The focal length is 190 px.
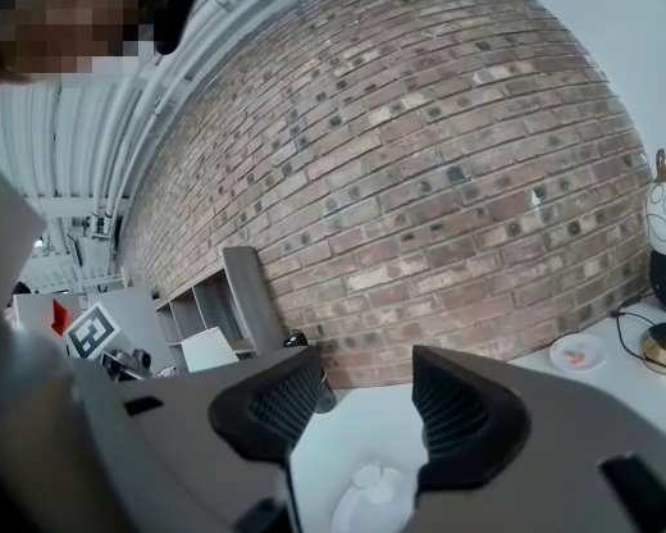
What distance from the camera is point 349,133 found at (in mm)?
481

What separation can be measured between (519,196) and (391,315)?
0.452 meters

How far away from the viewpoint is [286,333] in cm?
69.7

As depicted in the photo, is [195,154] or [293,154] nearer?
[293,154]

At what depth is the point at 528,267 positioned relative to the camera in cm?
32.8

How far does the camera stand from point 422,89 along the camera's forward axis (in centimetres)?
36.7

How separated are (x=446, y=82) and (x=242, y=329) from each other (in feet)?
3.676

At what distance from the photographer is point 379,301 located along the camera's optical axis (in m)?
0.518

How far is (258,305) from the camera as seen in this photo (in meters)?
0.639

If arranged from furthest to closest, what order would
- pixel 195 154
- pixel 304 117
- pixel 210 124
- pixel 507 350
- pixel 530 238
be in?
pixel 195 154
pixel 210 124
pixel 304 117
pixel 507 350
pixel 530 238

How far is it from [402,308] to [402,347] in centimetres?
12.3

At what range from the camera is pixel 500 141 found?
0.309 metres

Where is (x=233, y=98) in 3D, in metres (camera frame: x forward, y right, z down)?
(0.688, -0.496, -0.769)

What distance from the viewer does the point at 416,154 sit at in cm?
41.1

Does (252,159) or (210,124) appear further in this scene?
(210,124)

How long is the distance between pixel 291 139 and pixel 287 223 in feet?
0.936

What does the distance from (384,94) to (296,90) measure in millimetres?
334

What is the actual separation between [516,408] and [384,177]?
0.512m

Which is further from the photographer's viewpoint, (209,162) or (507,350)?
(209,162)

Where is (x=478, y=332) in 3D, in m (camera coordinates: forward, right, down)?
(0.406, 0.369, 0.179)

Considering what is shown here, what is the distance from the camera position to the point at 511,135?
290mm

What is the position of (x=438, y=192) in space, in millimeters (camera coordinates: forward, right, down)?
(404, 253, -179)

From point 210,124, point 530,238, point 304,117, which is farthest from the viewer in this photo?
point 210,124
